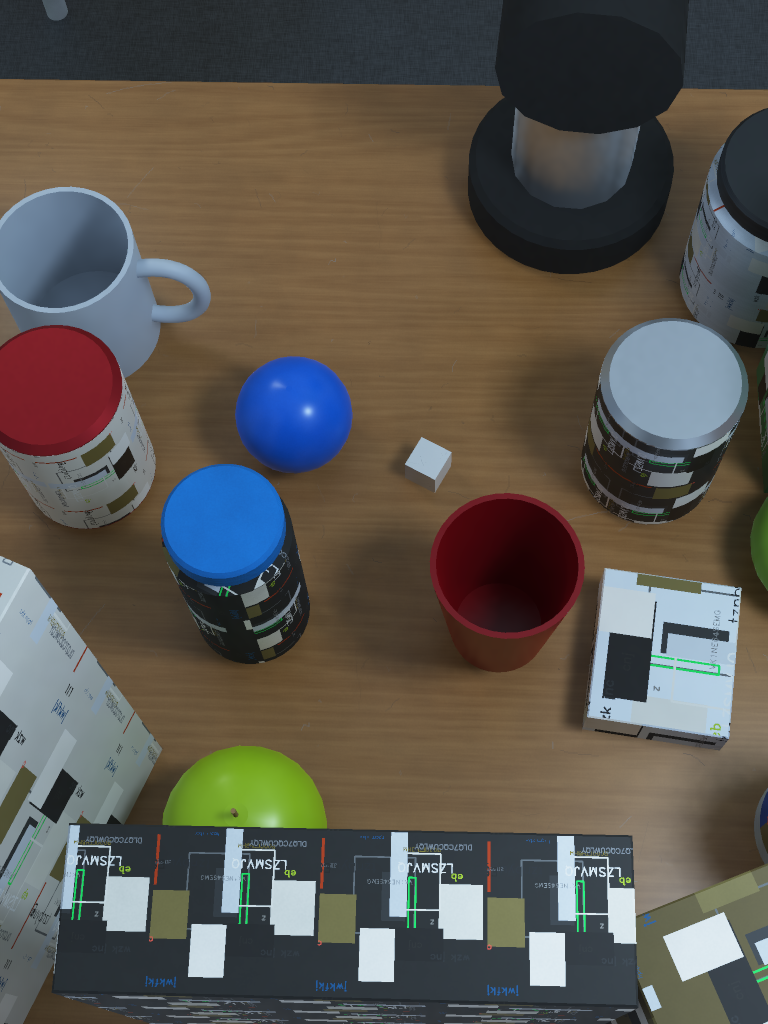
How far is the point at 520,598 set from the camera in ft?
2.691

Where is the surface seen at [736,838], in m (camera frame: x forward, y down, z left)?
(0.773, 0.168, -0.182)

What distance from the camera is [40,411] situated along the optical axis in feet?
2.467

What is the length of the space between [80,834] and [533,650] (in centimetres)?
32.1

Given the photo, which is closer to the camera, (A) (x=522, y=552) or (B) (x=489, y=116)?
(A) (x=522, y=552)

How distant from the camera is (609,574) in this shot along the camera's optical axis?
2.620 ft

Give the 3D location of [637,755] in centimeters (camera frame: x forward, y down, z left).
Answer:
(79.1, 12.8, -13.4)

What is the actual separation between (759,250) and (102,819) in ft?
1.460

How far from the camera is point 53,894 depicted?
71.2 centimetres

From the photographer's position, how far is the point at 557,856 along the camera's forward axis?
0.497 metres

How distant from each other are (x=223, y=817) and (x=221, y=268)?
1.160ft

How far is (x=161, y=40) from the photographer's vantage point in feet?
6.485

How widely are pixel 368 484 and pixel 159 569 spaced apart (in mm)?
127

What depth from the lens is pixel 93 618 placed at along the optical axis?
827 millimetres

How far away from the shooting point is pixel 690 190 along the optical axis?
0.919 metres

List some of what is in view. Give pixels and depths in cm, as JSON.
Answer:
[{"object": "cup", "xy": [505, 577], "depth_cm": 81.7}]

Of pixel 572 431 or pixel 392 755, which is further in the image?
pixel 572 431

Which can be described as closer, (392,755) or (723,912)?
(723,912)
